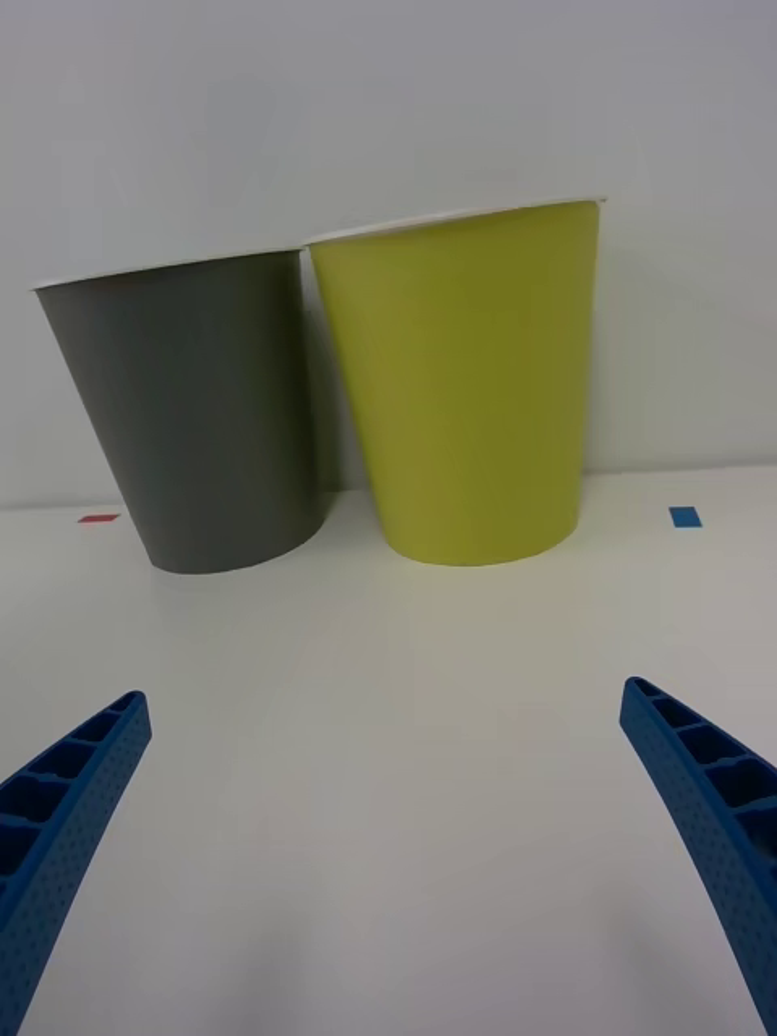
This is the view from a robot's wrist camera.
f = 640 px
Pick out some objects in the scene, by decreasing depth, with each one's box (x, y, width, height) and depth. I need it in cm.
dark gray paper cup: [36, 251, 286, 322]; 44.1 cm
yellow-green paper cup: [311, 201, 288, 364]; 38.7 cm

